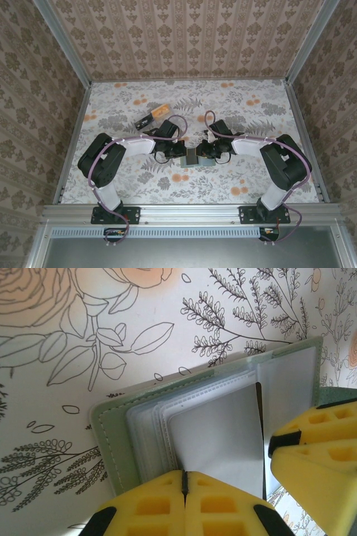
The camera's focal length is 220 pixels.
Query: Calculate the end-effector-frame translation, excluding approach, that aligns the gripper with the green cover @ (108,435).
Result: To center the green cover @ (108,435) on the tool axis, the gripper moves 0.029 m left and 0.025 m up.
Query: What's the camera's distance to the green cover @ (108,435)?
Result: The picture puts the green cover @ (108,435) at a depth of 0.082 m.
